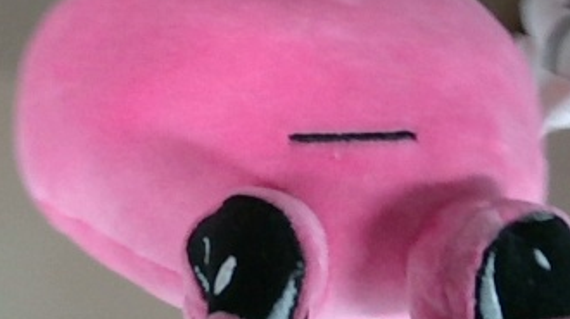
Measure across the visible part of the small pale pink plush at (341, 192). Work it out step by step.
Physical span ≈ 13.2 cm
Edges: (123, 275), (540, 118)
Span in the image = √((540 - 123)² + (275 - 118)²) = 446 px
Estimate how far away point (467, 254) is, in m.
0.156
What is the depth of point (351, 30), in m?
0.189
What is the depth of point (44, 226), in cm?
60.5
